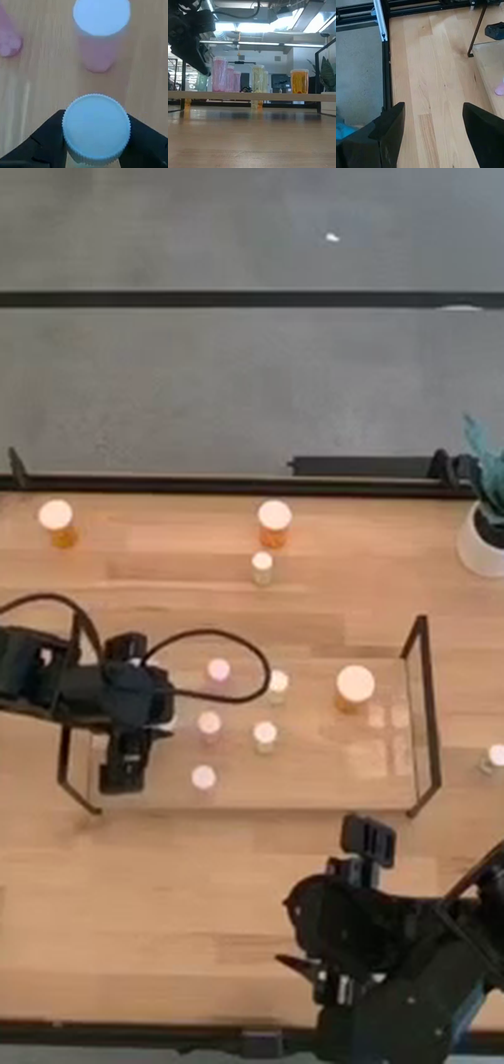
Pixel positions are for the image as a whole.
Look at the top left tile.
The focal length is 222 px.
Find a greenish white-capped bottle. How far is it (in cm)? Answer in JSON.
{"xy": [96, 128], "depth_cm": 8.7}
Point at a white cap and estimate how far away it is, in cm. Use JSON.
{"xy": [89, 160], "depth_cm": 8.5}
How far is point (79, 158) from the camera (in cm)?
8.7
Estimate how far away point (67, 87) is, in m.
0.157
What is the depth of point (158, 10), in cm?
16.6
